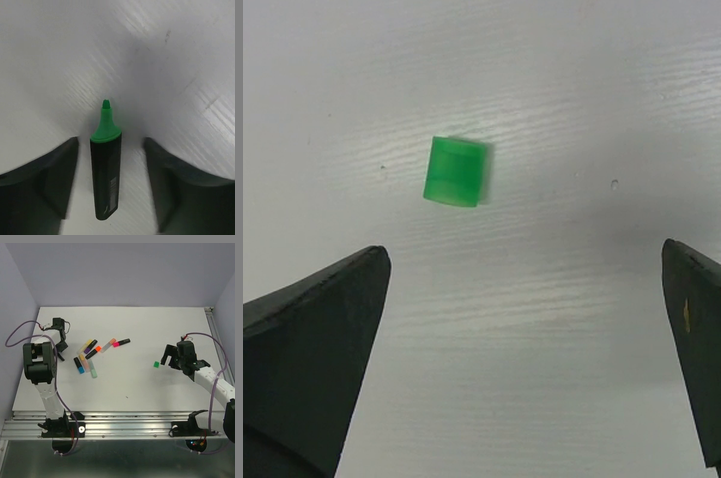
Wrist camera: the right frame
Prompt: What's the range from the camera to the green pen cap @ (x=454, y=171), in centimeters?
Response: 22

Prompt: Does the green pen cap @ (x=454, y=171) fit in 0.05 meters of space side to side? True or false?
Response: true

